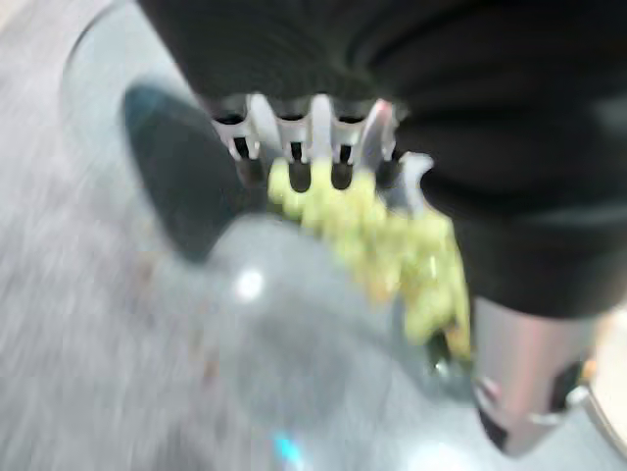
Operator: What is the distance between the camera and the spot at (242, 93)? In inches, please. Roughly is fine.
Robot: I'd say 4 in.
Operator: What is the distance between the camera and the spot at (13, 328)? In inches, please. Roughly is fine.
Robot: I'd say 19 in.
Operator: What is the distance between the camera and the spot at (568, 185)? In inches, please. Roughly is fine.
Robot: I'd say 2 in.
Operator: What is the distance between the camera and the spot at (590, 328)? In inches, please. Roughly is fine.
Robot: I'd say 3 in.
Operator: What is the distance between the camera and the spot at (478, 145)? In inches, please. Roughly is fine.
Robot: I'd say 2 in.
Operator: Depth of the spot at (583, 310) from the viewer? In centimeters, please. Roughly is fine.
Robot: Looks like 6 cm.
